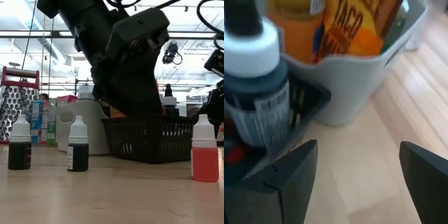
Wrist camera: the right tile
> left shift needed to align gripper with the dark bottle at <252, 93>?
yep
